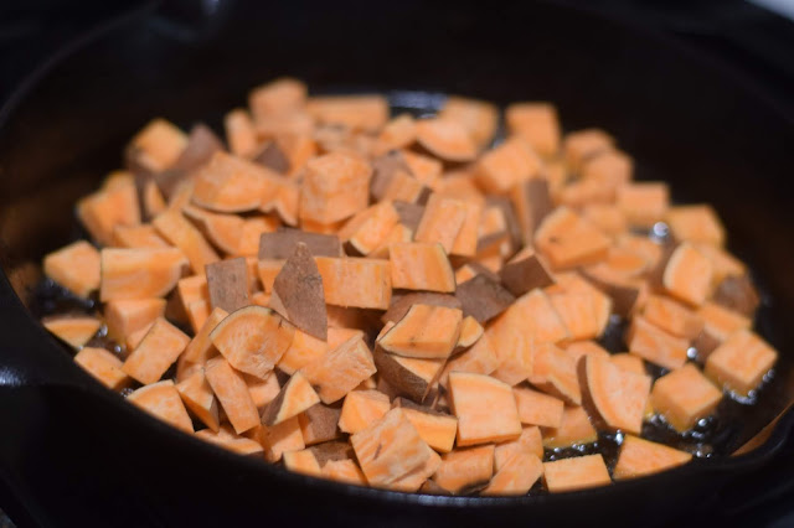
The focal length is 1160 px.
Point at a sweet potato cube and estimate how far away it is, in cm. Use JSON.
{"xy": [395, 453], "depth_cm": 31.8}
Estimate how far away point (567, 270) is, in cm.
41.4
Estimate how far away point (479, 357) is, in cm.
35.6
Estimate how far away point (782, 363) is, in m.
0.400
